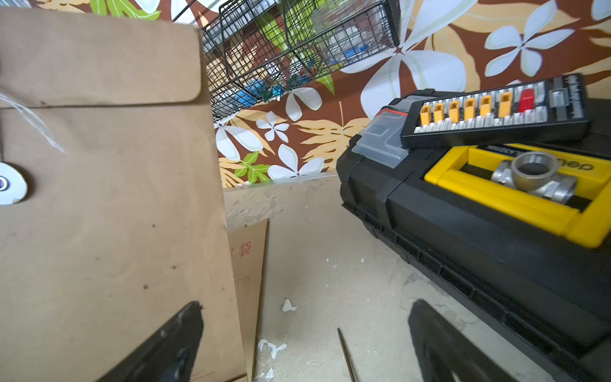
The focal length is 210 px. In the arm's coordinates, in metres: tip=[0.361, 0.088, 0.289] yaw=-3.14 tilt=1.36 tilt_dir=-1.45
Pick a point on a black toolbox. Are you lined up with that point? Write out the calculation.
Black toolbox: pixel (533, 283)
Going straight down, the gripper lands: below the image
Offset right in the image: about 0.123 m
Offset up in the image: about 0.038 m
Image right, in the arm's axes = (cos(yaw), sin(yaw)) = (cos(-3.14), sin(-3.14)) = (-1.000, -0.002)
Image up, in the arm's axes = (-sin(yaw), cos(yaw)) = (0.002, -1.000)
Move = offset right * image right + offset up * image up = 0.123 * (-1.000, -0.002) + 0.038 * (0.002, -1.000) = (-0.123, -0.038) m
Goal = tip + move = (0.361, 0.088) + (-0.123, -0.038) = (0.238, 0.050) m
Distance to move = sqrt((-0.123)^2 + (-0.038)^2) = 0.129 m
Lined up (within 0.02 m)? 0.129 >= 0.02, so no
